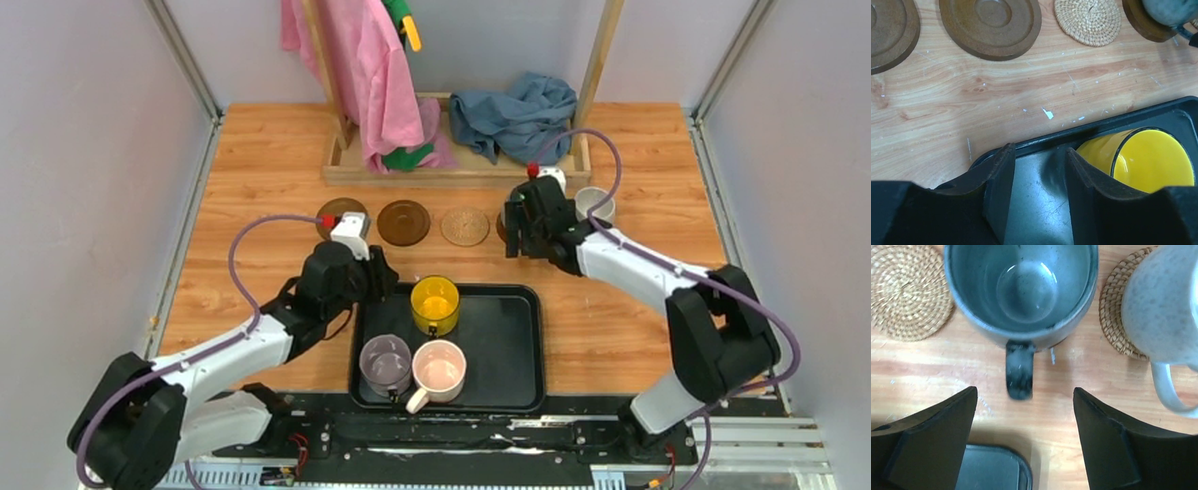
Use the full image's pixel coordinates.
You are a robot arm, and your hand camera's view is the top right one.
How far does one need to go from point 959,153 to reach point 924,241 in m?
0.17

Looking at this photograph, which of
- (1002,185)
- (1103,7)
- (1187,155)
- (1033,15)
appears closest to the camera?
(1002,185)

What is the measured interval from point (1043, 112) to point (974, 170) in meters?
0.15

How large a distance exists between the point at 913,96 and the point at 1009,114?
0.09m

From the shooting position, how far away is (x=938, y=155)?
0.20 m

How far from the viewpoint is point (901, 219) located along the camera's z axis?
35 millimetres

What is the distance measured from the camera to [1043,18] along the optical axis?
255mm

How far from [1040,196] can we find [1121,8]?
28.3cm

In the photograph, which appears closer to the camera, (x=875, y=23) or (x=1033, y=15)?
(x=875, y=23)

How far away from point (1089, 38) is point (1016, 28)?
0.312 ft

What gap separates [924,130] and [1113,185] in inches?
7.13

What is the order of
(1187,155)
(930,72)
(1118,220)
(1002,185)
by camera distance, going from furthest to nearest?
(930,72) → (1187,155) → (1002,185) → (1118,220)

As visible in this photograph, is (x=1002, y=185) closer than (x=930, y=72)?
Yes

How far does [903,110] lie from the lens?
0.20m

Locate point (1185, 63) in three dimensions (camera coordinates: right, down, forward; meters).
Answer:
(0.240, -0.093, 0.318)

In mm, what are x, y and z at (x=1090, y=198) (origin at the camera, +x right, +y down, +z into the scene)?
(19, 26, 71)

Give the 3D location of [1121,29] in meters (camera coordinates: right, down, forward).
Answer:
(0.123, -0.132, 0.290)

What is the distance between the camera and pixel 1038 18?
0.24 metres

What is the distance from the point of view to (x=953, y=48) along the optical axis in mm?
218

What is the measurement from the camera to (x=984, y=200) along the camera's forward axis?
7.1 cm

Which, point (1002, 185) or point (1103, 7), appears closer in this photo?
point (1002, 185)

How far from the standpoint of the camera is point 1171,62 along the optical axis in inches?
12.17

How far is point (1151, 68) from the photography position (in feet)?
0.97
